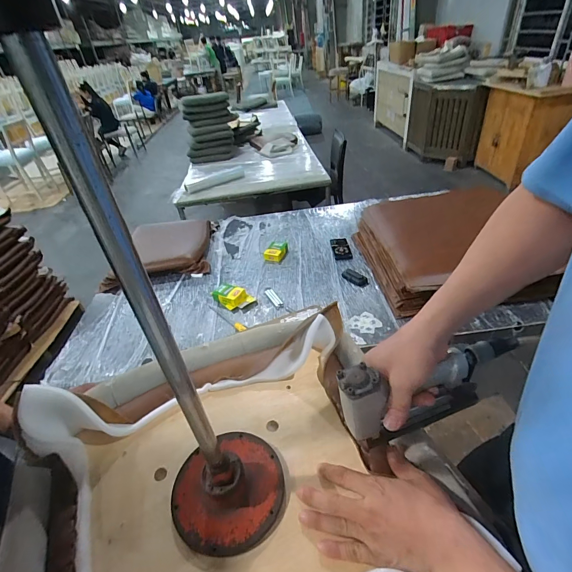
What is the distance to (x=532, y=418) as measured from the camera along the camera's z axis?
0.304 metres

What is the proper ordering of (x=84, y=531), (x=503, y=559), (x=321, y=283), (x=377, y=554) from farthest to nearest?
(x=321, y=283) > (x=84, y=531) > (x=377, y=554) > (x=503, y=559)

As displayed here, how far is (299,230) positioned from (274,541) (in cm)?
141.2

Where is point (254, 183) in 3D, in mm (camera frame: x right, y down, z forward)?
(-238, -781, 2559)

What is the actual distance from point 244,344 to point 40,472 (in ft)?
1.146

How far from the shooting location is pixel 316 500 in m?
0.414

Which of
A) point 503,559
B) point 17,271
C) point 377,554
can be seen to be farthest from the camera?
point 17,271

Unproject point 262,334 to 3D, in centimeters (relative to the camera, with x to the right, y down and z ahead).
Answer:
(-4.6, 9.3, 64.7)

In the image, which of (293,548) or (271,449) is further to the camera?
(271,449)

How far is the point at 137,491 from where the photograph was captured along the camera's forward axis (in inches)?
18.07

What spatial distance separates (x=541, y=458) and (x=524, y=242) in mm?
215

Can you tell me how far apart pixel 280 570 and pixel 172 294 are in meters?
1.125

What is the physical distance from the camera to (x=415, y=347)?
1.295 ft

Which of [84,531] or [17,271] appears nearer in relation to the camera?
[84,531]

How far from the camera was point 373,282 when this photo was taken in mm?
1326

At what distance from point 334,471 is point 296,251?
117.1 cm

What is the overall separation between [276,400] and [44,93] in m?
0.491

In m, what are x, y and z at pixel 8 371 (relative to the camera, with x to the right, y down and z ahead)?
(-1.469, 0.451, 1.788)

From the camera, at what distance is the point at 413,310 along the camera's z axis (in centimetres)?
117.3

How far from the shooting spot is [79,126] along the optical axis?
0.592 feet

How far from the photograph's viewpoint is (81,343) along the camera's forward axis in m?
1.214

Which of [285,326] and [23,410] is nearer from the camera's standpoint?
[23,410]

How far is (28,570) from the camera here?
398 mm
